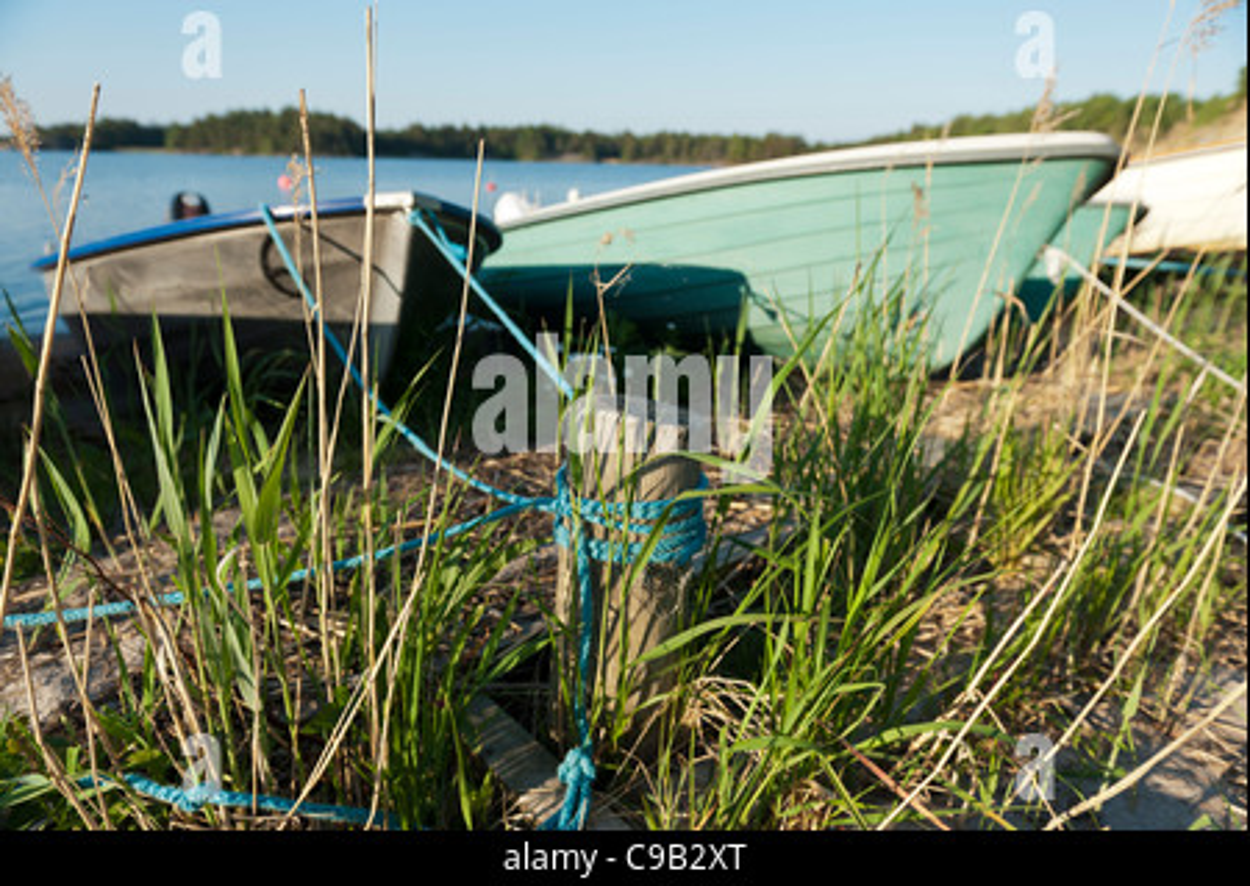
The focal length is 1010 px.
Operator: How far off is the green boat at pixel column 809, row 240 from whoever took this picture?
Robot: 489.5 centimeters
